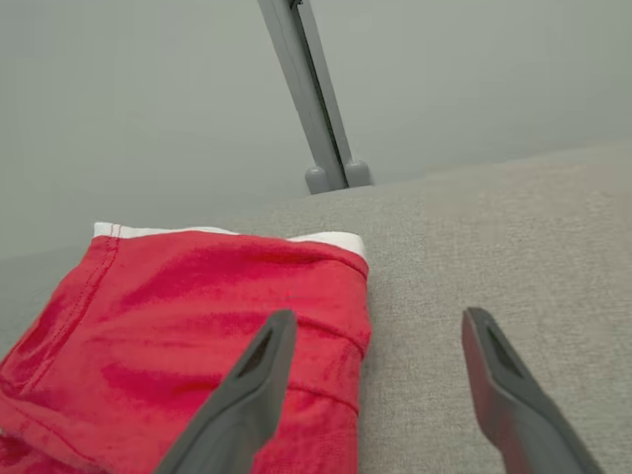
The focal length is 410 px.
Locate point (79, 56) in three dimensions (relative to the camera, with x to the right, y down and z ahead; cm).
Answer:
(-34.4, -26.2, 67.8)

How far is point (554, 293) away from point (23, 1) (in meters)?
0.77

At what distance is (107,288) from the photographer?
228mm

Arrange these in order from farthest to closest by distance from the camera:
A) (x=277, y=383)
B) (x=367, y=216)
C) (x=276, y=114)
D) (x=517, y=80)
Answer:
(x=276, y=114) > (x=517, y=80) > (x=367, y=216) > (x=277, y=383)

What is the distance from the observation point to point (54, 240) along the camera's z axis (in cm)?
91.4

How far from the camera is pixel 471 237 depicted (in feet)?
0.87

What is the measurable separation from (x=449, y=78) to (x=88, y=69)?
53.7cm

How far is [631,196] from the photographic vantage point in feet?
0.83

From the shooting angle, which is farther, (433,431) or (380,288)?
(380,288)

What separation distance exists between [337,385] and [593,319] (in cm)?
13.3

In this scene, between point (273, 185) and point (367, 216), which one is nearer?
point (367, 216)

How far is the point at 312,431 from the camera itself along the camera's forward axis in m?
0.14

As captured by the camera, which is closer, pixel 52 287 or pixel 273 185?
pixel 52 287

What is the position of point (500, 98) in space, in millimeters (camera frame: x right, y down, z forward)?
(275, -209, 612)

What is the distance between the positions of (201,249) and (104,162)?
0.66m

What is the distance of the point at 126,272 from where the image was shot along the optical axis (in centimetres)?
23.2

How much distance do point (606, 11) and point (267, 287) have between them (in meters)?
0.61

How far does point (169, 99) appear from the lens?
2.290ft

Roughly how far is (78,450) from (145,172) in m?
0.70

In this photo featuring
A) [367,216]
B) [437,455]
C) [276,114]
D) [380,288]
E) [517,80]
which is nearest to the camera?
[437,455]

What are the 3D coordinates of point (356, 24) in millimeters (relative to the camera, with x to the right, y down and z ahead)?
(57, -286, 589)

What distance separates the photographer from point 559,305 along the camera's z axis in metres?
0.20

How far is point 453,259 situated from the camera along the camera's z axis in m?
0.25
